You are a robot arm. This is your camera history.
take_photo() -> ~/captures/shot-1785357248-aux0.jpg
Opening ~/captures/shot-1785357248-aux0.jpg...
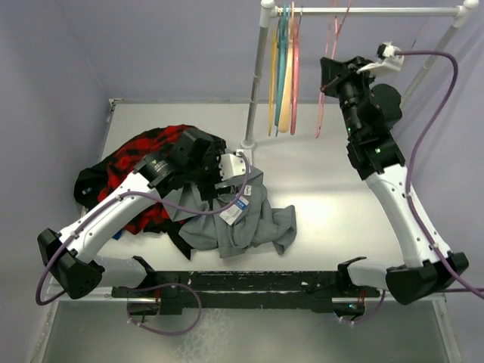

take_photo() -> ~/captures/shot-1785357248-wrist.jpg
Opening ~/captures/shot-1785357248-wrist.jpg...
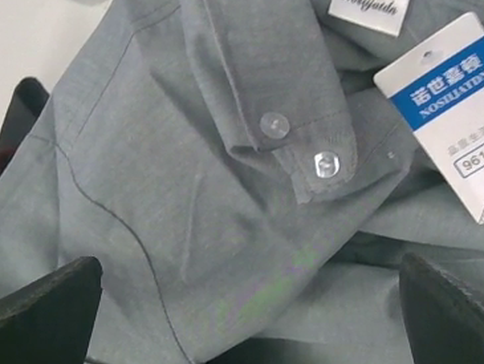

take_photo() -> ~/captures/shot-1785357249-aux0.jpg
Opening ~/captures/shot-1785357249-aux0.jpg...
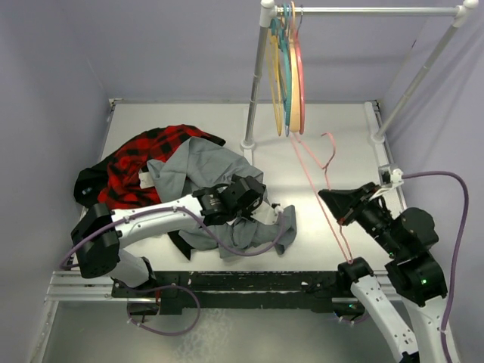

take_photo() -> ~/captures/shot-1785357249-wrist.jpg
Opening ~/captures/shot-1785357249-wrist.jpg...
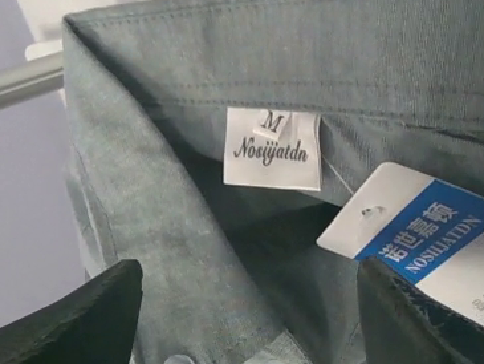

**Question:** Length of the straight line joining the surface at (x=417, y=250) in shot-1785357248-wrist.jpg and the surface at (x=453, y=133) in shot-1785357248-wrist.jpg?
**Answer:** About 0.074 m

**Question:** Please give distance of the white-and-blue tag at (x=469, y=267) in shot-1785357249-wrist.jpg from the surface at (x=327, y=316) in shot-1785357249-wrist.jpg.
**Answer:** About 0.051 m

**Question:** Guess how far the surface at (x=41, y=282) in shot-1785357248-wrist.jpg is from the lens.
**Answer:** About 0.123 m

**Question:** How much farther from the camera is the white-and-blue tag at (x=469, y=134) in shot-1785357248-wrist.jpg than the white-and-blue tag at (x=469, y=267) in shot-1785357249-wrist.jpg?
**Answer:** 0.090 m

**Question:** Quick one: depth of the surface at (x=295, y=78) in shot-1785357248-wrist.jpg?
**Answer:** About 0.207 m

